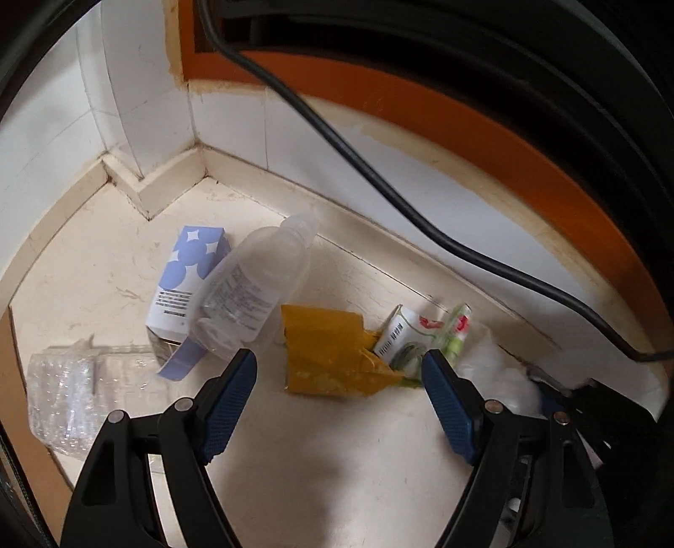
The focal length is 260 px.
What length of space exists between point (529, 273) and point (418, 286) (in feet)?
0.292

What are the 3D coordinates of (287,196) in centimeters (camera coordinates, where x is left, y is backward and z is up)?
(4.1, -20.7, 7.5)

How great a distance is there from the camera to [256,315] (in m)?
0.135

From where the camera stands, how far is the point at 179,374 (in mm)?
141

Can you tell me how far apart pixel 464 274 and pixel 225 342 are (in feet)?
0.513

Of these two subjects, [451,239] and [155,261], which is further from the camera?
[155,261]

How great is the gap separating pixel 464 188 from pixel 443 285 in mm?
82

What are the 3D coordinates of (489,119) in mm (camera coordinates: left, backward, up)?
(-67, -81, 73)

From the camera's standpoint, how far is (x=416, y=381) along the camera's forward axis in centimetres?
16.5

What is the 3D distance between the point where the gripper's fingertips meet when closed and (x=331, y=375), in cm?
1.4

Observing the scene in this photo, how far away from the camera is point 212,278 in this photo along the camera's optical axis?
14.0cm

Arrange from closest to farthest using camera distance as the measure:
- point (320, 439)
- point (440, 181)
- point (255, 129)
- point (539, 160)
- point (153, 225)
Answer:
point (539, 160)
point (440, 181)
point (320, 439)
point (255, 129)
point (153, 225)

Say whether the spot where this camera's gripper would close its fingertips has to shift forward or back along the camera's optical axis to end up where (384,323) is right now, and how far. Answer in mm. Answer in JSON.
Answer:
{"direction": "forward", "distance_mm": 56}

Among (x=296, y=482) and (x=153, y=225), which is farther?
(x=153, y=225)

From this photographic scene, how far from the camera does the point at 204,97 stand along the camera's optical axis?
0.529ft

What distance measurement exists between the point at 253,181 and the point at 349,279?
0.126 meters

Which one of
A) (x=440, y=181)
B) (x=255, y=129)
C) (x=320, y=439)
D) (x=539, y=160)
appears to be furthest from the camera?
(x=255, y=129)

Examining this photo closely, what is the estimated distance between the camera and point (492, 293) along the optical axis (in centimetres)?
15.6

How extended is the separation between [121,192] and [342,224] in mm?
282

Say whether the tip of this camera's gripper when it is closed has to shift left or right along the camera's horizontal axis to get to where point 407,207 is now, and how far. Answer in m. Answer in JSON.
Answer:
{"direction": "right", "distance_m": 0.034}

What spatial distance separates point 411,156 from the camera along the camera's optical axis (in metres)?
0.120

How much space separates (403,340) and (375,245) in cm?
7.3

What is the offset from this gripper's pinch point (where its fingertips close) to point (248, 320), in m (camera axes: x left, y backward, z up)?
(0.047, -0.003, 0.016)

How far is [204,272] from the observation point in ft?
0.494

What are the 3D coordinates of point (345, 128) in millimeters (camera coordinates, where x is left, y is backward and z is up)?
(-6, -127, 89)

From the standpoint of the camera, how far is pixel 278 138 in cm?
16.4

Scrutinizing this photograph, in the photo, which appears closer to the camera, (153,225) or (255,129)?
(255,129)
